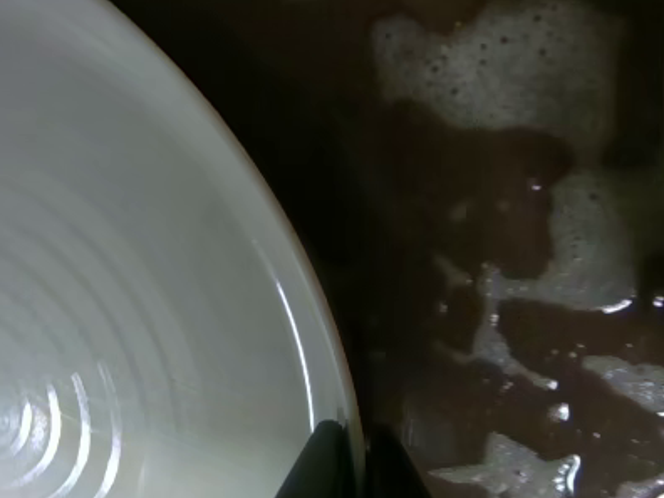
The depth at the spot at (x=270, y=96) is 0.094 meters.
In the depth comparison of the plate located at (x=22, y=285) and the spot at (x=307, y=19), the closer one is the spot at (x=307, y=19).
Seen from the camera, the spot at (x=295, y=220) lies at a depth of 0.099 meters.
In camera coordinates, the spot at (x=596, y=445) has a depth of 0.095 meters.
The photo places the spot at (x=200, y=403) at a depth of 0.114 meters.
